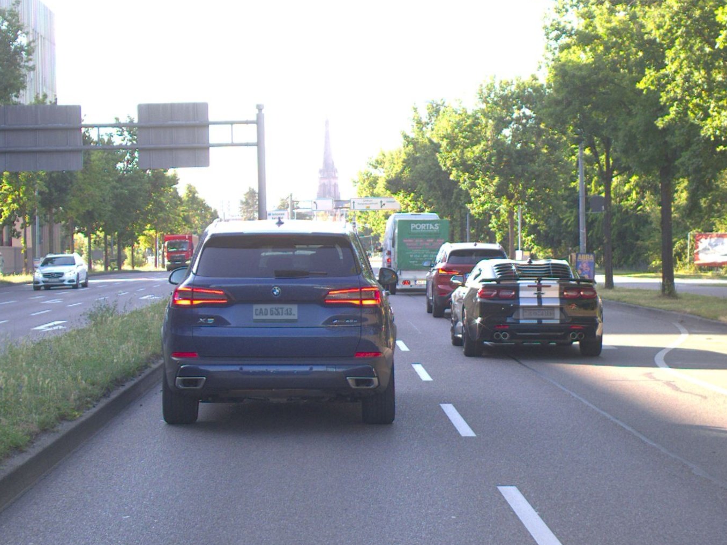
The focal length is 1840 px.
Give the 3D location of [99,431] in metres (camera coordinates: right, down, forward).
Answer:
(-2.06, 1.24, 14.30)

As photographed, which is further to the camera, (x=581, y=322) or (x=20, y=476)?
(x=581, y=322)

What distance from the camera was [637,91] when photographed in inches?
1854

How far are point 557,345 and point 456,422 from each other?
8698 mm

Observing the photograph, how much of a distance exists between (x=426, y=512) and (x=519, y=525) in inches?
27.1

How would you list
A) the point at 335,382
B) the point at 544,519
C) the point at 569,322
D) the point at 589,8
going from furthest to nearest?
the point at 589,8, the point at 569,322, the point at 335,382, the point at 544,519

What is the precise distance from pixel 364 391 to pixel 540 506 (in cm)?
346

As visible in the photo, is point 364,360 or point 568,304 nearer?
point 364,360

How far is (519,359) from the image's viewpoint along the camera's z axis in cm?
2487

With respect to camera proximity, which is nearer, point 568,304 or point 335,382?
point 335,382

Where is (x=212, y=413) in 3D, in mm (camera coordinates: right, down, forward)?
(-1198, 1107, 14555)

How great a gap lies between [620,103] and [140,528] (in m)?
38.4

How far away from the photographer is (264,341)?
46.8 feet

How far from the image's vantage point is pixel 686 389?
19677 mm

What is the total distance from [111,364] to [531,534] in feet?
32.4

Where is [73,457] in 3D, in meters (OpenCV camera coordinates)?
(-2.04, 1.29, 12.89)

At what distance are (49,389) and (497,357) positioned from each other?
1031cm

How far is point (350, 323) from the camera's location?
14.3 metres

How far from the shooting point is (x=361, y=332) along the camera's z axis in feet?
47.1

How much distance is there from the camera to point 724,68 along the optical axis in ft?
115

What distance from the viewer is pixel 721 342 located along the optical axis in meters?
28.8

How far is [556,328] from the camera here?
23.9 metres

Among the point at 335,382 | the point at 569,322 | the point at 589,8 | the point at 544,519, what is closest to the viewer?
the point at 544,519
